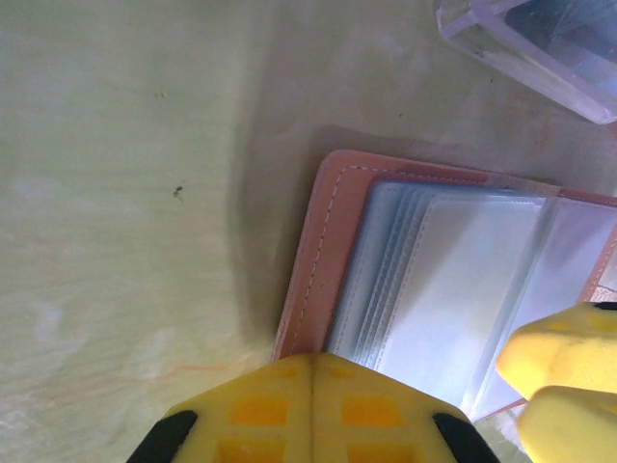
<question>Pixel (112,388) closer than pixel (485,46)? True or false?</question>
<answer>true</answer>
<question>What distance separates pixel (234,149) from the camera?</question>
<answer>The depth of pixel (234,149) is 6.6 centimetres.</answer>
<question>Could you estimate how far pixel (599,427) is from the camera?</question>
<answer>The image puts pixel (599,427) at a depth of 7.4 centimetres.</answer>
